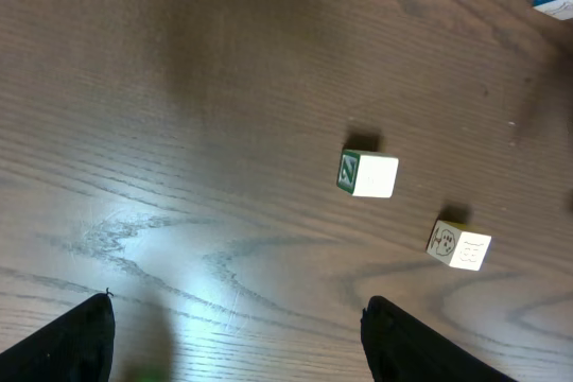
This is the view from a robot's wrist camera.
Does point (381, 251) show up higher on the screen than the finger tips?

yes

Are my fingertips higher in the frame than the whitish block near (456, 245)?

no

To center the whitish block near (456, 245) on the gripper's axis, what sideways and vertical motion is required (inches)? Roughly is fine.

7 to the right, 3 down

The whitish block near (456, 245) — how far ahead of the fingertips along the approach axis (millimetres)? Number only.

152

